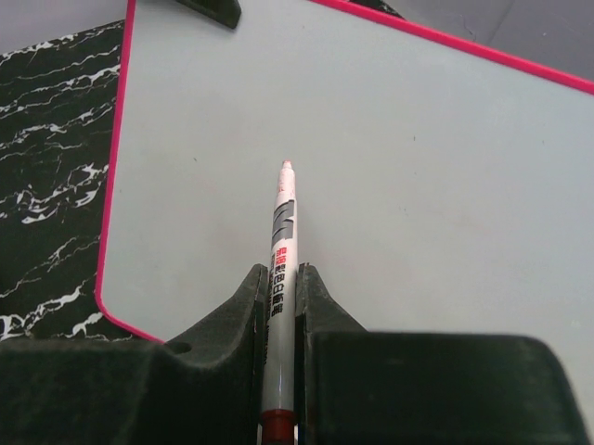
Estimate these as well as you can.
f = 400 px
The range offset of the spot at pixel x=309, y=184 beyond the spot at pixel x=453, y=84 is 3.9 cm.
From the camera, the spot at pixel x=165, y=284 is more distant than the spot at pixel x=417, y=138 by 7.6 cm.
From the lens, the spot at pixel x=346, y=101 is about 26.1 cm away.
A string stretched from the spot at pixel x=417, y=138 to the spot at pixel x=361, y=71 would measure 5.5 cm.
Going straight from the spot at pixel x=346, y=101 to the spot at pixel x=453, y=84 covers 6.6 cm.
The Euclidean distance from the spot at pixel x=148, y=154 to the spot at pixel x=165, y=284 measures 10.6 cm.
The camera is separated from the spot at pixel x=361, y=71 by 25.4 cm.
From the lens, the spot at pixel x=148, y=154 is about 30.4 cm away.
